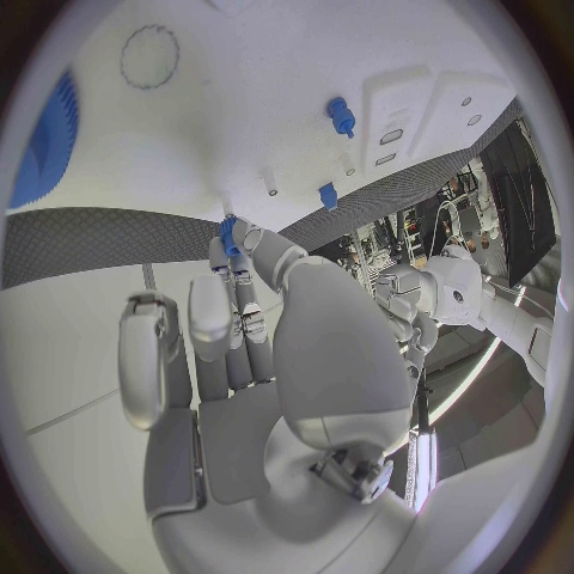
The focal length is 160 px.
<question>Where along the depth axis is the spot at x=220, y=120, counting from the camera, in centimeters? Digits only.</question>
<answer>6.7</answer>
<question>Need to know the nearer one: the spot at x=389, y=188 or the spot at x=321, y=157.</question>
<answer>spot at x=321, y=157</answer>
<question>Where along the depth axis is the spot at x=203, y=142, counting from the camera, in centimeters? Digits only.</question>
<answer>7.5</answer>
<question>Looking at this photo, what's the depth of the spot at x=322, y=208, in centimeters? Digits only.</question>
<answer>26.3</answer>
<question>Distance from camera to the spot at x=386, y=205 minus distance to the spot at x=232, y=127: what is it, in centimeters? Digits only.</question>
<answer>28.5</answer>
